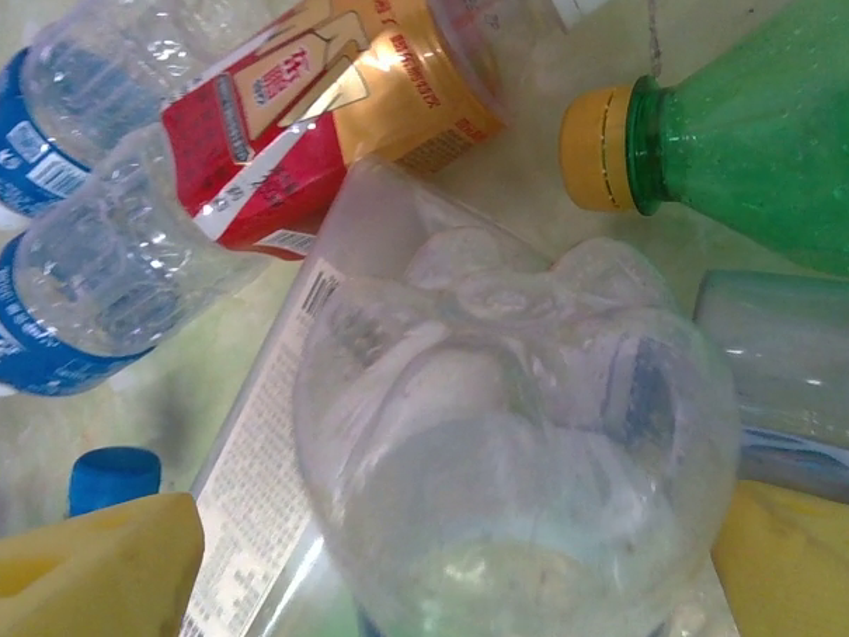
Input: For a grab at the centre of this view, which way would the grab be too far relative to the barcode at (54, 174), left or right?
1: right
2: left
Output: 1
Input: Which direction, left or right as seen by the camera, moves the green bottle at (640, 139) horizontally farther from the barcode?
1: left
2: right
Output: 2
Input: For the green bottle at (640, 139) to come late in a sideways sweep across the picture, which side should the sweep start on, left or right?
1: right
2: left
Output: 2
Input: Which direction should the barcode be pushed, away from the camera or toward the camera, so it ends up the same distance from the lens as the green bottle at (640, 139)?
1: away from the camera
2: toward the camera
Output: 2
